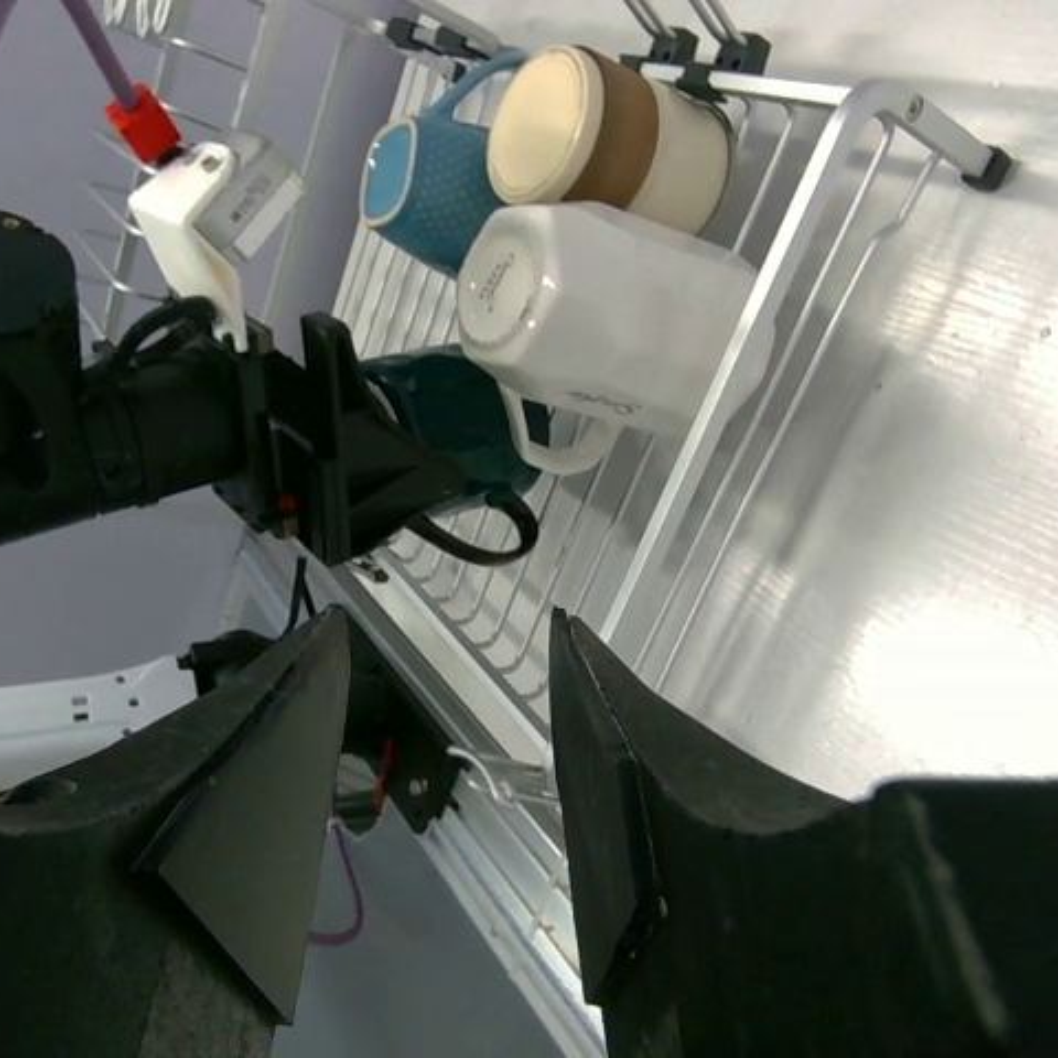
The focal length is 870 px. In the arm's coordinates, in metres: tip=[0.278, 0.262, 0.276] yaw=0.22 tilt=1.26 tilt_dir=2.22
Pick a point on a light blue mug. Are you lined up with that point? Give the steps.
Light blue mug: pixel (426, 192)
Where the gripper would land if lowered vertically: (1052, 651)
Error right in the picture ≈ -0.177 m
Error up in the picture ≈ 0.206 m
Picture right, in the arm's axes = (cos(yaw), sin(yaw)) = (cos(0.22), sin(0.22)) = (0.976, 0.218)
Picture up, in the arm's axes = (-sin(yaw), cos(yaw)) = (-0.218, 0.976)
Move = error right × picture right + error up × picture up = -0.177 × (0.976, 0.218) + 0.206 × (-0.218, 0.976) = (-0.218, 0.162) m
New position = tip + move = (0.278, 0.262) + (-0.218, 0.162) = (0.060, 0.424) m
Distance to move = √((-0.218)² + 0.162²) = 0.272 m
Lined up (within 0.02 m)? 0.272 ≥ 0.02, so no
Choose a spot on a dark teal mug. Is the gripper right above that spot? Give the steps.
Dark teal mug: pixel (430, 391)
Where the gripper would land if lowered vertically: (1052, 651)
Error right in the picture ≈ -0.213 m
Error up in the picture ≈ 0.126 m
Picture right, in the arm's axes = (cos(yaw), sin(yaw)) = (cos(0.22), sin(0.22)) = (0.976, 0.218)
Picture up, in the arm's axes = (-sin(yaw), cos(yaw)) = (-0.218, 0.976)
Move = error right × picture right + error up × picture up = -0.213 × (0.976, 0.218) + 0.126 × (-0.218, 0.976) = (-0.235, 0.077) m
New position = tip + move = (0.278, 0.262) + (-0.235, 0.077) = (0.043, 0.339) m
Distance to move = √((-0.235)² + 0.077²) = 0.247 m
Lined up (within 0.02 m)? 0.247 ≥ 0.02, so no
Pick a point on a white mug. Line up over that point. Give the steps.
White mug: pixel (598, 309)
Where the gripper would land if lowered vertically: (1052, 651)
Error right in the picture ≈ -0.078 m
Error up in the picture ≈ 0.117 m
Picture right, in the arm's axes = (cos(yaw), sin(yaw)) = (cos(0.22), sin(0.22)) = (0.976, 0.218)
Picture up, in the arm's axes = (-sin(yaw), cos(yaw)) = (-0.218, 0.976)
Move = error right × picture right + error up × picture up = -0.078 × (0.976, 0.218) + 0.117 × (-0.218, 0.976) = (-0.102, 0.097) m
New position = tip + move = (0.278, 0.262) + (-0.102, 0.097) = (0.176, 0.359) m
Distance to move = √((-0.102)² + 0.097²) = 0.141 m
Lined up before moving (within 0.02 m)? 0.141 ≥ 0.02, so no
